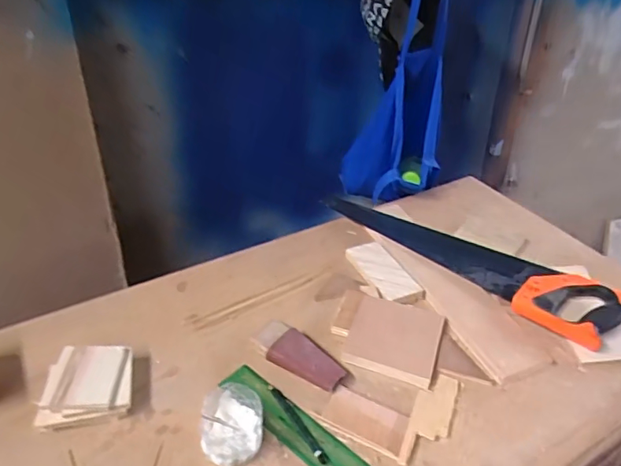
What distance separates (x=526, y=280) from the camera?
784mm

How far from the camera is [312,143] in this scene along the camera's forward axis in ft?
3.982

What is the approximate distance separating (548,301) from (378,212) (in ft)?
1.043

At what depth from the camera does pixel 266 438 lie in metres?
0.600

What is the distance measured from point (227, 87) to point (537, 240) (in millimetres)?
720

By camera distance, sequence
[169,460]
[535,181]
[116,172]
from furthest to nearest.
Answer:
[535,181]
[116,172]
[169,460]

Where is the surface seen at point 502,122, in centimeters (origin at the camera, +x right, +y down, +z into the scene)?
(45.7, -26.3, 125.2)

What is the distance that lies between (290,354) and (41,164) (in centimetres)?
55.2

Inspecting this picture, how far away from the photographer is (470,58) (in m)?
1.123

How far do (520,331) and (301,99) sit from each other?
0.676 metres

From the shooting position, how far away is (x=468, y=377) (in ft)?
2.208

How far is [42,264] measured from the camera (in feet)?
3.088

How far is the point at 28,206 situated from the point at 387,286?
0.626 metres

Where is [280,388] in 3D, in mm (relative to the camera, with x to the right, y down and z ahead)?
(-37, 194, 658)

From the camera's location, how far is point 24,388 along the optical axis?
2.116 feet

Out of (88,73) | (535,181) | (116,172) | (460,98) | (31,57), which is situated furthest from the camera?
(535,181)

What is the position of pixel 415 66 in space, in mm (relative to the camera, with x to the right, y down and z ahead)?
(204, -324, 1024)

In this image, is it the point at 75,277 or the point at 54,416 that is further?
the point at 75,277

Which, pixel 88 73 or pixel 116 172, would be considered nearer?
pixel 88 73

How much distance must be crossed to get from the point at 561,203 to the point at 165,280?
1.217 m

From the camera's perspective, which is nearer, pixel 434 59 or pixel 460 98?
pixel 434 59

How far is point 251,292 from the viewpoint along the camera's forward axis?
2.624 feet

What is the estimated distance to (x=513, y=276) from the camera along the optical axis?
31.17 inches
